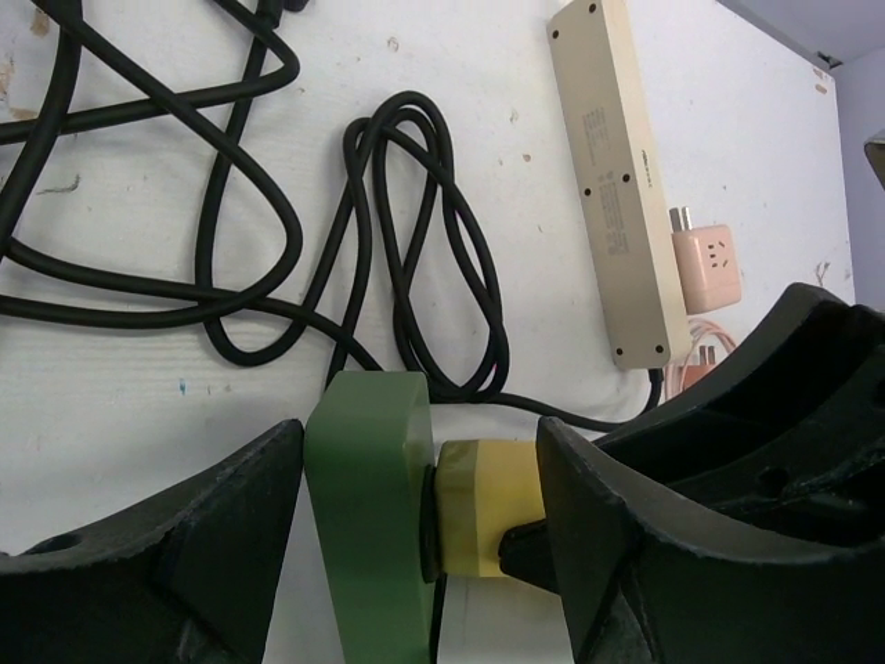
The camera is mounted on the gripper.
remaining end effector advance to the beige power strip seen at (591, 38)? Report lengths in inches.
12

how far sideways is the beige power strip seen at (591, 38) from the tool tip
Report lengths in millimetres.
101 to the right

